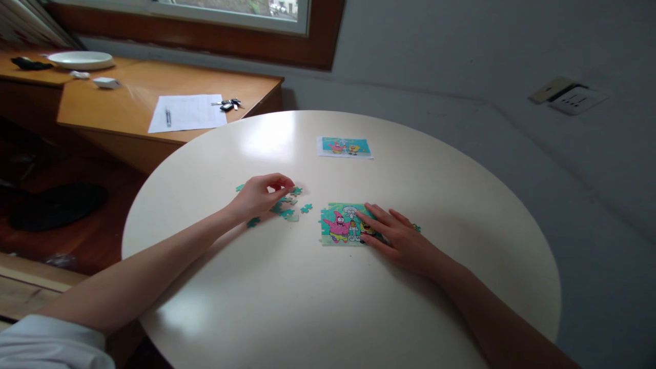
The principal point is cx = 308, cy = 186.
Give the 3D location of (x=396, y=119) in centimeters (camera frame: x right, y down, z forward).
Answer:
(57.5, -58.2, 107.4)

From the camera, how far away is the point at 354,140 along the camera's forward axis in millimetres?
467

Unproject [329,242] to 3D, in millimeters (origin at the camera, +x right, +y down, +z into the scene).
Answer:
(35, 121, 265)

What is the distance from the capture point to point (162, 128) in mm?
474

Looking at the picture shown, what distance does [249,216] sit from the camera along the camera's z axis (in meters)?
0.229

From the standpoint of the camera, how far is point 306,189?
0.333 metres

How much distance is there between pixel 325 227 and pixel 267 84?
89.7 centimetres

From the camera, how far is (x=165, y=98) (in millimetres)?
578

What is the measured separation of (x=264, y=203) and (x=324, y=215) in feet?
0.376

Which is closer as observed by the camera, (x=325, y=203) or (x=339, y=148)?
(x=325, y=203)

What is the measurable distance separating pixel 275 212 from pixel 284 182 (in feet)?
0.239

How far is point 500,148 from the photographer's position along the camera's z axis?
88.8cm

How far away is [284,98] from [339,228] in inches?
41.39

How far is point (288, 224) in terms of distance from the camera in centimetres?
28.1

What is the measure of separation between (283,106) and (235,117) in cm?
55.7

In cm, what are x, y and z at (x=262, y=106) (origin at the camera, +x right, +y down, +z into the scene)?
(-18.9, -43.1, 66.6)

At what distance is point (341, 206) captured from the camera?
0.313 metres

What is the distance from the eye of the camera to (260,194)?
23.6 cm

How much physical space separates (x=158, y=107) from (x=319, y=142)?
21.93 inches
